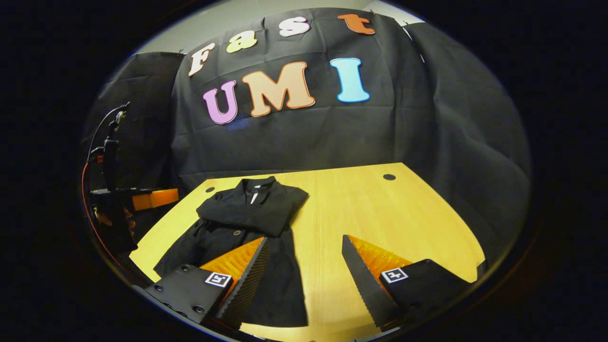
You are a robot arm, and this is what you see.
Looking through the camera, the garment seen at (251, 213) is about 16 in away.
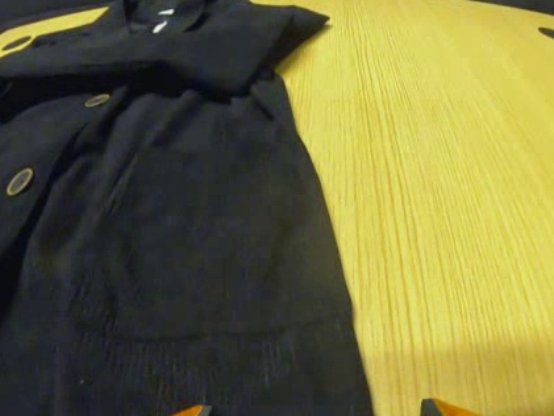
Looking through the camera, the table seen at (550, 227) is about 8 in away.
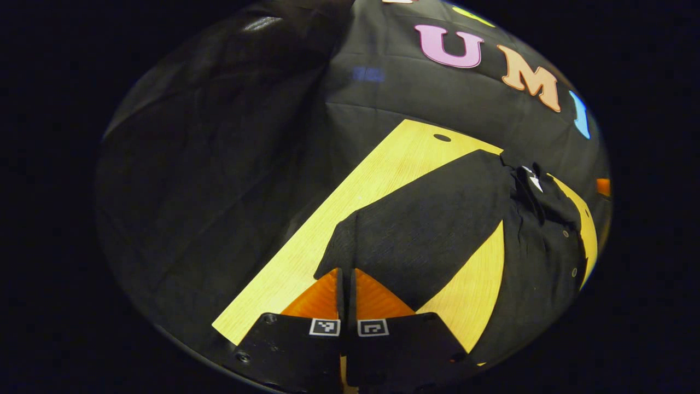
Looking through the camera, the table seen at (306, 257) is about 6 in away.
